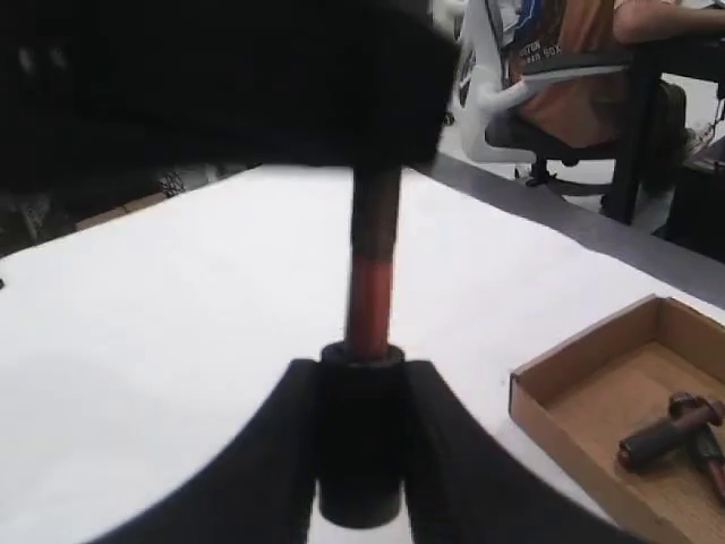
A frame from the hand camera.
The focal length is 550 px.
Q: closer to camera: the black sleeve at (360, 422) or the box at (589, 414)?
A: The black sleeve is the nearer one.
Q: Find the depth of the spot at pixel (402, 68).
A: I'd estimate 9.0 cm.
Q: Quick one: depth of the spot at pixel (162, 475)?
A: About 37.7 cm from the camera.
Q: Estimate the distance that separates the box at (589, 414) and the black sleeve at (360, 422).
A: I'd say 34.0 cm.
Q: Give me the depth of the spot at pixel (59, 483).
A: Around 37.7 cm.
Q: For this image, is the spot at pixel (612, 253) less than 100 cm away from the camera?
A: yes
